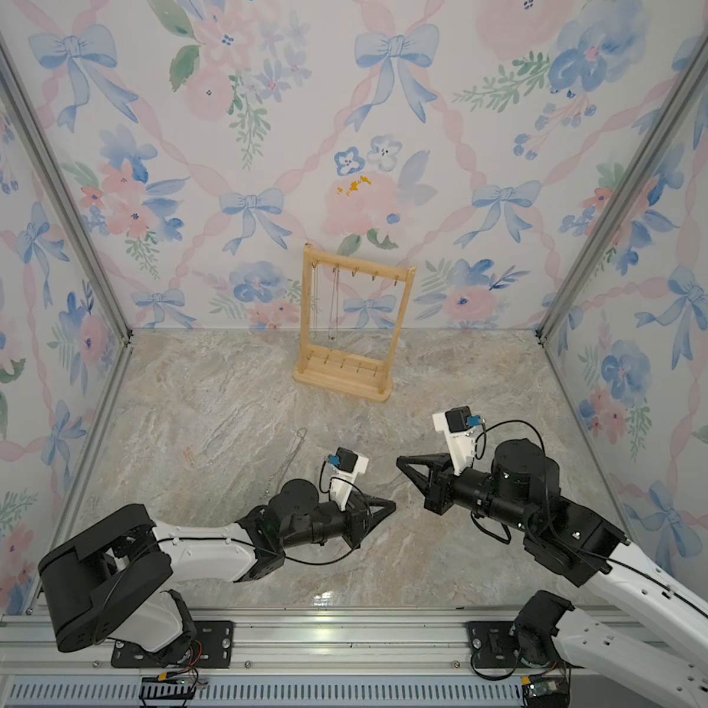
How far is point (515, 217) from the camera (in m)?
1.006
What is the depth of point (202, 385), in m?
1.121
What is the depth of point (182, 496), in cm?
93.0
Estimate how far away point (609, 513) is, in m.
0.922
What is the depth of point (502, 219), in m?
1.008
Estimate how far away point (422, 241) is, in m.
1.055
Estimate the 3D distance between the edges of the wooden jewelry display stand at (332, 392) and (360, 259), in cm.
36.6
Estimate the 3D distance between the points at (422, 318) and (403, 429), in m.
0.368
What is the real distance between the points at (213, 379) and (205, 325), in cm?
20.5
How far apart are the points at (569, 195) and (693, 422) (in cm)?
52.2
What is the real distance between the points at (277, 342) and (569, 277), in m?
0.769
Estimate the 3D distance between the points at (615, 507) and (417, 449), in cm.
44.5
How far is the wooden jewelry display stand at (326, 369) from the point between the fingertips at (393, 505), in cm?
43.9
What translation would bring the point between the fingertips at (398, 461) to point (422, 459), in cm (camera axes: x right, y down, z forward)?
2.7, -1.1, -4.4
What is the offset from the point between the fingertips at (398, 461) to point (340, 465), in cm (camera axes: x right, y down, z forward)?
-9.3, 0.6, -0.7
